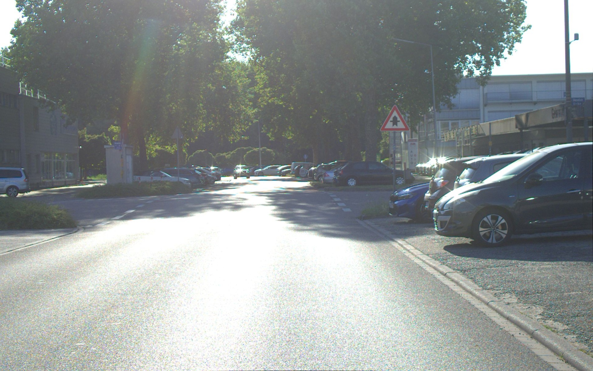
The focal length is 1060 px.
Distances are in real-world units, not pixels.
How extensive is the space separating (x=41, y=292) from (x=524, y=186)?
817 centimetres

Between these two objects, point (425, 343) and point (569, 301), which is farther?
point (569, 301)

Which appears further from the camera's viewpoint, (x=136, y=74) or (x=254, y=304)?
(x=136, y=74)

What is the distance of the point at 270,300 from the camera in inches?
475

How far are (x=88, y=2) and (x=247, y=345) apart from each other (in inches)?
2522

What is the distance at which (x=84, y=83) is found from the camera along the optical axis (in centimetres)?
6901

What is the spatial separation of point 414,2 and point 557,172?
4791 cm

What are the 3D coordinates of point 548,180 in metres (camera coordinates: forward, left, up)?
(17.60, -4.22, 0.03)

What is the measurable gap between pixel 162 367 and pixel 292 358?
1.09 m

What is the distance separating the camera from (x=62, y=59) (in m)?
65.3

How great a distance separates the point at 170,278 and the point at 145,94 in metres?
57.0

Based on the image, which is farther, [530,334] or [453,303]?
[453,303]

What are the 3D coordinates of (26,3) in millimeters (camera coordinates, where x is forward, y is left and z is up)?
(70414, 17846, 11759)

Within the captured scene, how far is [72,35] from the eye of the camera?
6543 cm

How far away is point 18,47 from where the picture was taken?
72.5 meters

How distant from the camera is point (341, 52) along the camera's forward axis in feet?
199

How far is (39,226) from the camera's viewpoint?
97.7 ft

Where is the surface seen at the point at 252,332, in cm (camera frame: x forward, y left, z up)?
(989, 39, -140)

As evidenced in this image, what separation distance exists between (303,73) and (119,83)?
41.9 feet

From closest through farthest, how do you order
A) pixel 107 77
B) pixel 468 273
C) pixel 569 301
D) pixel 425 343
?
pixel 425 343 → pixel 569 301 → pixel 468 273 → pixel 107 77

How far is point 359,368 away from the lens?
819 centimetres

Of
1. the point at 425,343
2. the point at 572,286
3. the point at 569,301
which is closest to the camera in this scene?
the point at 425,343

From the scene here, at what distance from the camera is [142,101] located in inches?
2802
